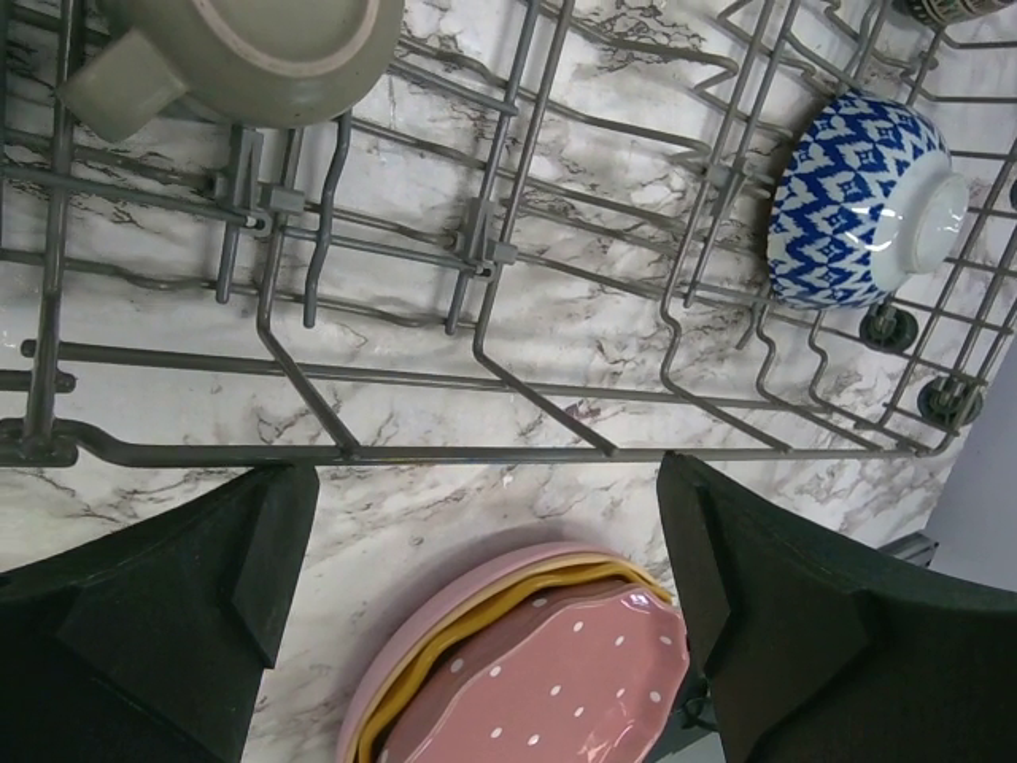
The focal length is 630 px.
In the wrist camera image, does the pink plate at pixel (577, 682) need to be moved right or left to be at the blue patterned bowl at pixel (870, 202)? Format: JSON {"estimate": "right"}
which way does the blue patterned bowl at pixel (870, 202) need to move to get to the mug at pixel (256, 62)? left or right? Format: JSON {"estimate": "left"}
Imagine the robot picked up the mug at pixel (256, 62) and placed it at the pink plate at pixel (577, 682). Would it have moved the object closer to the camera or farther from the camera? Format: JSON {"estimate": "farther"}
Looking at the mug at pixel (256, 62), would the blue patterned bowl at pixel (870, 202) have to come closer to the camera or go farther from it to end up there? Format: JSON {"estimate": "closer"}
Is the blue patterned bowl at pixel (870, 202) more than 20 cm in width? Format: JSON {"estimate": false}
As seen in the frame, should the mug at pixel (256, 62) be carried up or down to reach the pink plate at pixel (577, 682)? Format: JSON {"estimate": "down"}
